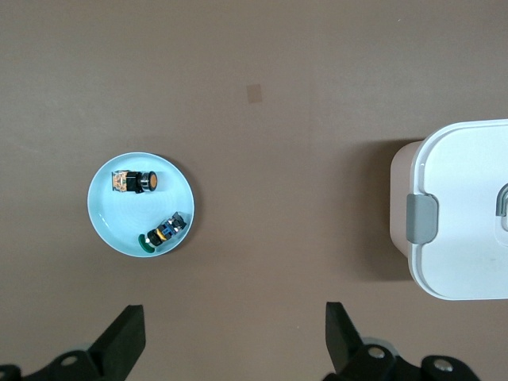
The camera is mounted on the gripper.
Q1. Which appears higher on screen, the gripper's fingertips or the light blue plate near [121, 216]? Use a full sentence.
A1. The light blue plate near [121, 216] is higher in the shot.

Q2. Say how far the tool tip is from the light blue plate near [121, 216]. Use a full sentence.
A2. The distance separating the light blue plate from the fingertips is 44.8 cm.

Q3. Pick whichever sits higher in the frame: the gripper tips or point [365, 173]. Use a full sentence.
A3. Point [365, 173] is higher in the frame.

